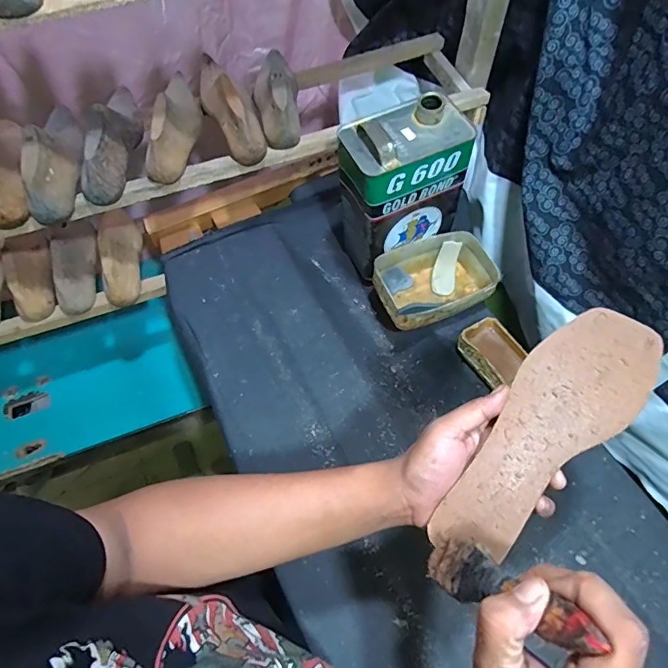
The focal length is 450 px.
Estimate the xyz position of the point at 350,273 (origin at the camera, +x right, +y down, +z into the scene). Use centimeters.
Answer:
(3.1, -11.0, 81.7)

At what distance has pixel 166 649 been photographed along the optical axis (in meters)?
0.29

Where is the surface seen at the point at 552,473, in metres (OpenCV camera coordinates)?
(0.169, 0.108, 0.346)

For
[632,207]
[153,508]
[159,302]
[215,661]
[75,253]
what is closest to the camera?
[215,661]

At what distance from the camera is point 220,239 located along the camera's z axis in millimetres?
819

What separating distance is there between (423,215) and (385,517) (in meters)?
0.47

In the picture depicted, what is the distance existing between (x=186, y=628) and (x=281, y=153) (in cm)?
60.8

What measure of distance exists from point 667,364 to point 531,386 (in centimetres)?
44.8

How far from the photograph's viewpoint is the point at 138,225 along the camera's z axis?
2.913 feet

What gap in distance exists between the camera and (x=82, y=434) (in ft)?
3.07

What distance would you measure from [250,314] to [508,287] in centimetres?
59.7

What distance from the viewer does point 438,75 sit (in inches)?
34.41

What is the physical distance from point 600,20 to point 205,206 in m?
0.69

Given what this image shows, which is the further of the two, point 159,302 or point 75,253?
point 159,302

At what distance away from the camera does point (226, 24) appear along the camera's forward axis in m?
0.98

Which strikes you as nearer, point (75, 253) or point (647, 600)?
point (647, 600)

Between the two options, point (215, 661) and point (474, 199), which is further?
point (474, 199)

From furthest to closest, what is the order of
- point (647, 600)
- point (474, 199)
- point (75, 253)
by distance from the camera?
1. point (474, 199)
2. point (75, 253)
3. point (647, 600)

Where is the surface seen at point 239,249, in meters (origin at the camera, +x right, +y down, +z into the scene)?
(-0.171, -0.153, 0.809)

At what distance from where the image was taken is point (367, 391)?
26.39 inches

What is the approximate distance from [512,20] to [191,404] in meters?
0.91

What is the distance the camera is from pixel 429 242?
2.413 ft

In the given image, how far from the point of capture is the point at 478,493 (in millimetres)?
353
